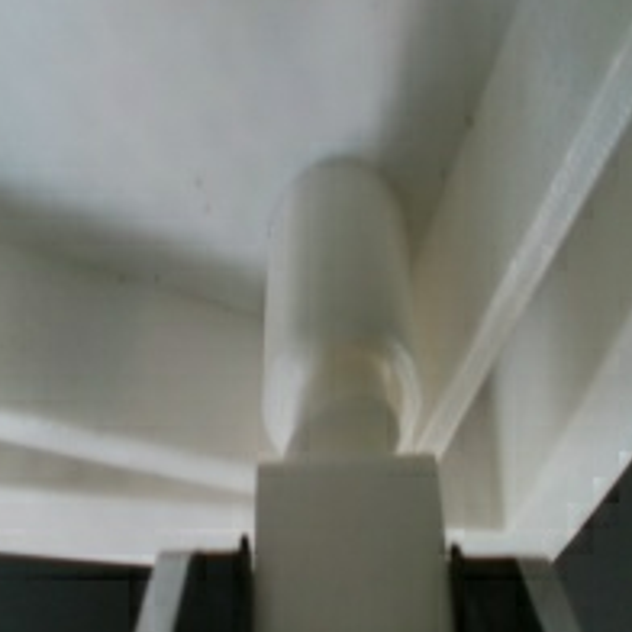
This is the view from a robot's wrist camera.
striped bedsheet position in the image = not in frame
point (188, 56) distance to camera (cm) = 9.7
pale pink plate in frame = NO
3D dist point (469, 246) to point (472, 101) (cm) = 1.7
